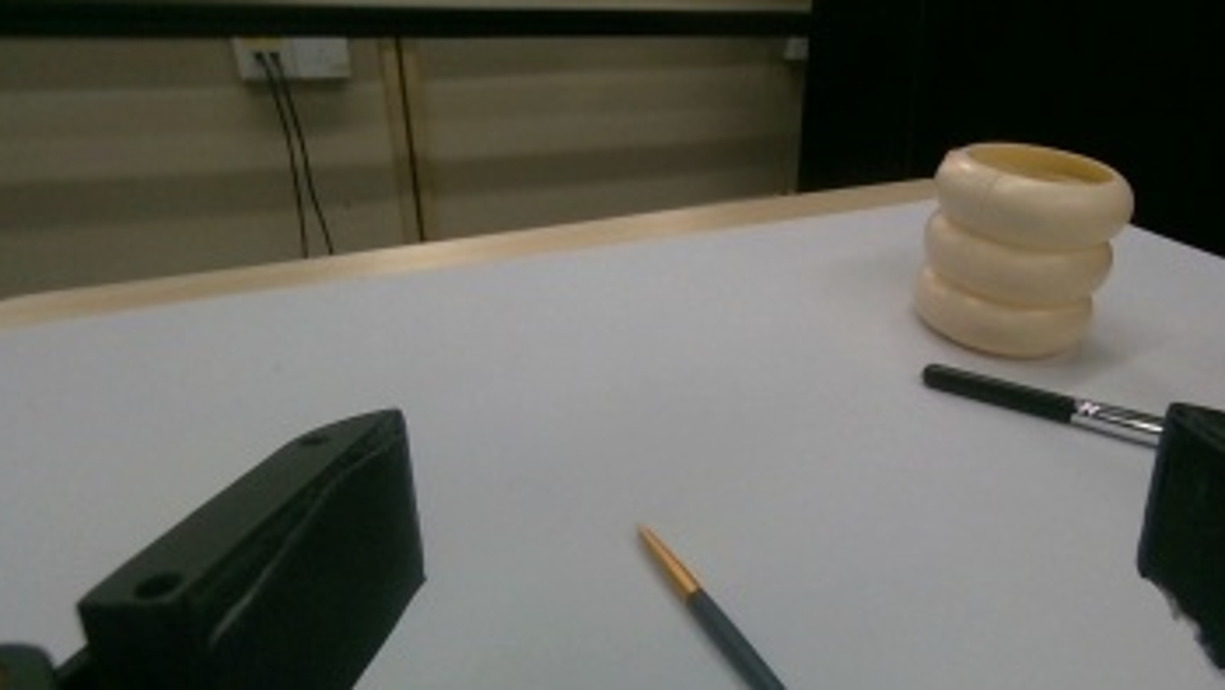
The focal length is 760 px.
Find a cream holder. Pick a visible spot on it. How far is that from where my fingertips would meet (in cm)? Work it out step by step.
Where the fingertips would meet: pixel (768, 436), depth ≈ 11.4 cm
Cream holder: pixel (1034, 201), depth ≈ 37.8 cm
Forward = object depth - fingertip depth = 37.8 - 11.4 = 26.4 cm
Right of the fingertips ≈ 15.5 cm
Down from the fingertips ≈ -10.0 cm
Distance = √(forward² + right² + down²) = √(26.4² + 15.5² + (-10.0)²) = 32.2 cm
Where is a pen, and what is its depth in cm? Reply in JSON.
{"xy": [705, 611], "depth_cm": 24.8}
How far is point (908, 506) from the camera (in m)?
0.310
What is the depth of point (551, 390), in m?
0.364
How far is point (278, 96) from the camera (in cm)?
129.2
